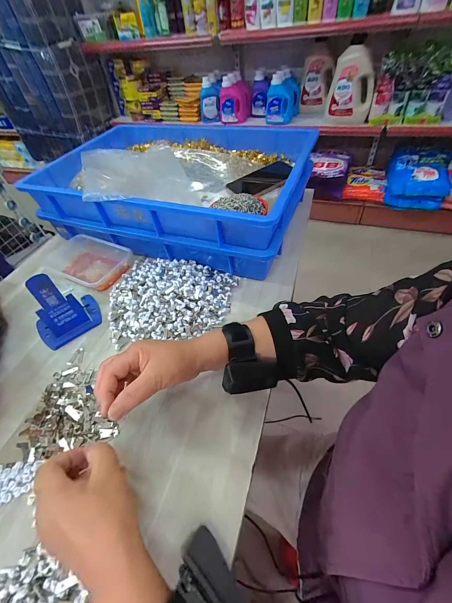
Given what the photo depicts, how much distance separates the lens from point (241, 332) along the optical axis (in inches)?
13.38

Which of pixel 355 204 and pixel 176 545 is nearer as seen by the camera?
pixel 176 545

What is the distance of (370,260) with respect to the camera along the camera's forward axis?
1.429 meters

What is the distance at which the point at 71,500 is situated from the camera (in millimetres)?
218

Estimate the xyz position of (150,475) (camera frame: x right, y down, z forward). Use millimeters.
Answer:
(-88, 202, 306)

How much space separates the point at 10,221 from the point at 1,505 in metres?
1.650

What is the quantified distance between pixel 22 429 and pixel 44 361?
0.105 m

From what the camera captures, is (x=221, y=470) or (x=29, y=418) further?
(x=29, y=418)

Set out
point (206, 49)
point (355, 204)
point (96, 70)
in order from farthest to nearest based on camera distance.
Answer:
1. point (96, 70)
2. point (355, 204)
3. point (206, 49)

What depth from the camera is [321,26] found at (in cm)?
92.5

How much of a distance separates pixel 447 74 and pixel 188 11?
1.307 meters

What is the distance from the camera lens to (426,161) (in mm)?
1316

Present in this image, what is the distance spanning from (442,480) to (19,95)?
8.349 feet

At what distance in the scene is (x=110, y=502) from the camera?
22.5cm

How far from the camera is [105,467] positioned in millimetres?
244

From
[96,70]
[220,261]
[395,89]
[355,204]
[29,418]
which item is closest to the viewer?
[29,418]

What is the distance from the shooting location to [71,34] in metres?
1.671

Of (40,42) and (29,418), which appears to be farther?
(40,42)

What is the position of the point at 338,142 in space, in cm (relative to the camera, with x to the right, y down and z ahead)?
(64.8, -91.6, 152.2)

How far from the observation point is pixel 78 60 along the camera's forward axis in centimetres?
164.4

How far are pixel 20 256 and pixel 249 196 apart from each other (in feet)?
5.466

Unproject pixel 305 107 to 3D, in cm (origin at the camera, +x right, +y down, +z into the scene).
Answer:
(40.2, -98.1, 133.8)

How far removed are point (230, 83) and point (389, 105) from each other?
0.754 metres
